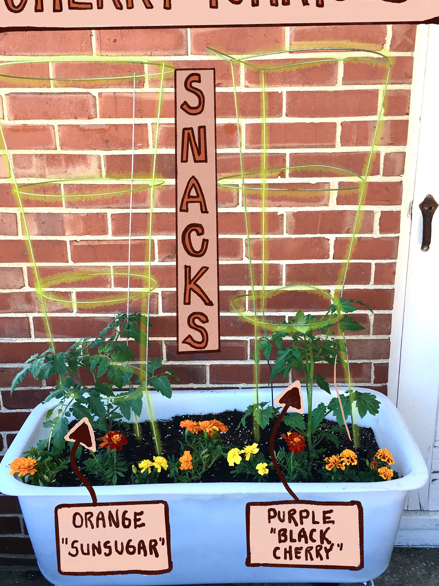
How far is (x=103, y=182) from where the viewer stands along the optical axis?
1.56 m

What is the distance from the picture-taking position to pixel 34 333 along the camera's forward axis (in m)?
1.70

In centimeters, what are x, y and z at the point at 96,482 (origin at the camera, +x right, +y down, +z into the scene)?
(-35, 53, 145)

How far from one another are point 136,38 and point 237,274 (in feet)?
2.50

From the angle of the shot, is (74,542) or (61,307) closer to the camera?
(74,542)

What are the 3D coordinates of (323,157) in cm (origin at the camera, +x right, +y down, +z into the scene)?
(32, -41, 154)

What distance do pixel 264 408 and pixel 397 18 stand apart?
1.21m

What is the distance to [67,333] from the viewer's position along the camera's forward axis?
1698mm

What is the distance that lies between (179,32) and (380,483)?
1.33 meters

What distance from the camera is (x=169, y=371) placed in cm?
169

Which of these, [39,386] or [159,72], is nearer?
[159,72]

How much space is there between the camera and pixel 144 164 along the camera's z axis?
5.08 ft

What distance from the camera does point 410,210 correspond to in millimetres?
1631

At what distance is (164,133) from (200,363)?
2.47 ft

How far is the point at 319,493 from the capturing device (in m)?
1.27

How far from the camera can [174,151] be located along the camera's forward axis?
154 centimetres

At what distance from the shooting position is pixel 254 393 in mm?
1656

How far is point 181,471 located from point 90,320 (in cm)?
57

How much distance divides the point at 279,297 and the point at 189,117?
2.11ft

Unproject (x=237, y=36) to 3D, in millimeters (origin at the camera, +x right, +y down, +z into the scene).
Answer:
(51, -738, 1453)

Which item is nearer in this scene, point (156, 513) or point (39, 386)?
point (156, 513)
